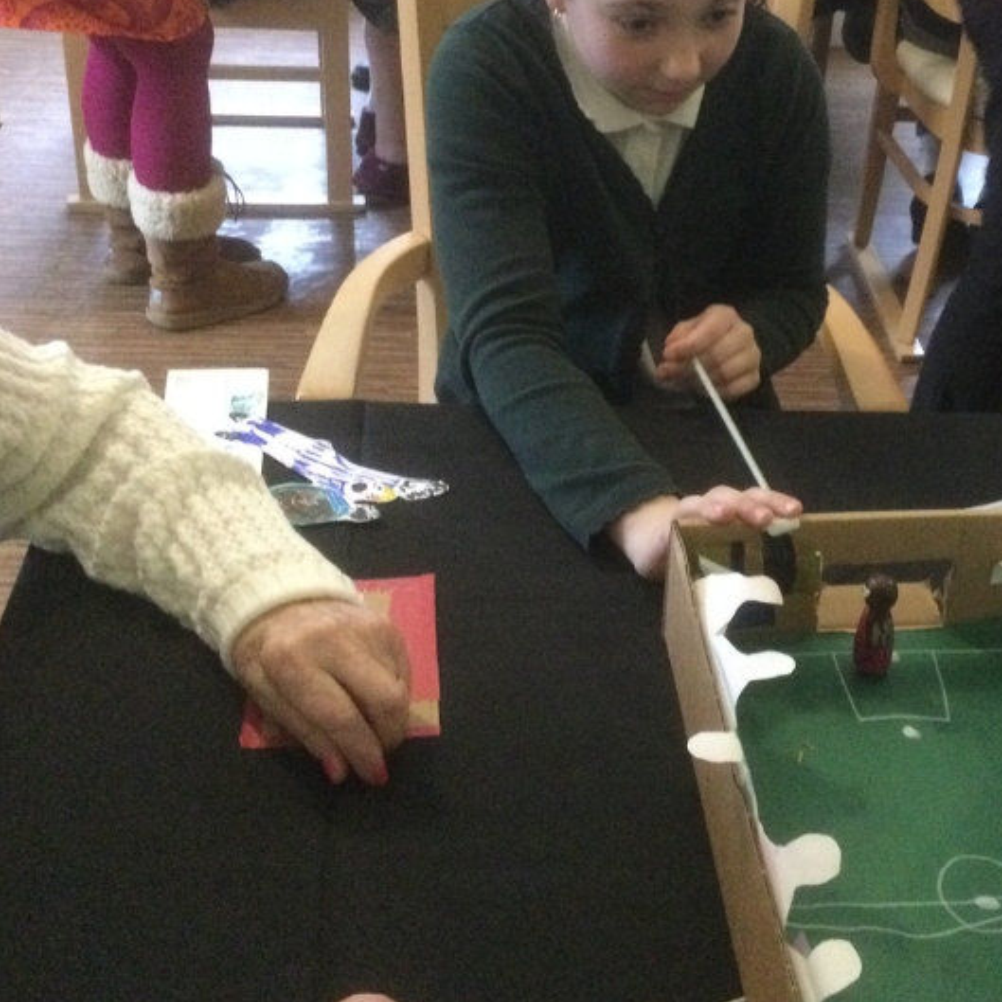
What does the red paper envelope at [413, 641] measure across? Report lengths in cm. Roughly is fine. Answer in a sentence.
To fit around the red paper envelope at [413, 641], the fingers should spread 12 cm.
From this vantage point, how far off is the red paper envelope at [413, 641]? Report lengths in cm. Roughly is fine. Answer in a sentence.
The estimated depth of the red paper envelope at [413, 641] from the camera is 93 cm.
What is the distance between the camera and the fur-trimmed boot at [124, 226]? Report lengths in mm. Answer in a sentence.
From the viewpoint of this photo, the fur-trimmed boot at [124, 226] is 2723 mm away.
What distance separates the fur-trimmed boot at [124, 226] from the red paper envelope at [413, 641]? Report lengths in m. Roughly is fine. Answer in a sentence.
distance from the fur-trimmed boot at [124, 226] to the red paper envelope at [413, 641] is roughly 1.99 m
